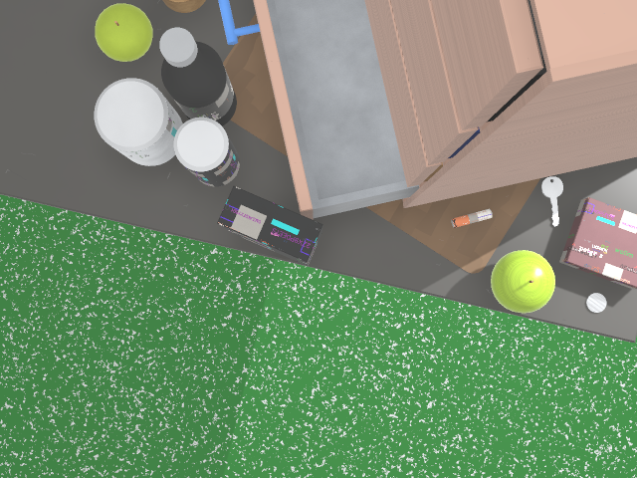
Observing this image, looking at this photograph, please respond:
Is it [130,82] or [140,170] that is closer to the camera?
[130,82]

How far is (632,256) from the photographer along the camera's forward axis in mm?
924

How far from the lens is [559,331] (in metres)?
1.871

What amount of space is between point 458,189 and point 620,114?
0.332 meters

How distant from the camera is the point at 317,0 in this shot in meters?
0.957

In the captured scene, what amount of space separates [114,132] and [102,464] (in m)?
1.194

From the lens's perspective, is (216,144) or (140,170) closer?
(216,144)

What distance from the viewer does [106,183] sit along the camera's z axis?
37.57 inches

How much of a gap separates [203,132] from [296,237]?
5.41 inches

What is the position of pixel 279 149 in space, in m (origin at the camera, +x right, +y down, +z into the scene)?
(-0.044, -0.099, 0.957)

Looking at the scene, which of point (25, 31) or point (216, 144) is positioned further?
point (25, 31)

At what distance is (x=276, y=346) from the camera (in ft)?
6.121

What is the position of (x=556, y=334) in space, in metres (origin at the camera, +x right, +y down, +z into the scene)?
(0.519, 0.207, 1.871)

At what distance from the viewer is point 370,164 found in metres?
0.948

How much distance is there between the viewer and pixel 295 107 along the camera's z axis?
2.755 feet

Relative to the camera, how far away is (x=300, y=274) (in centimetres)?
187.4

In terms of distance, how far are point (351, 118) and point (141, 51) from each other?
239mm
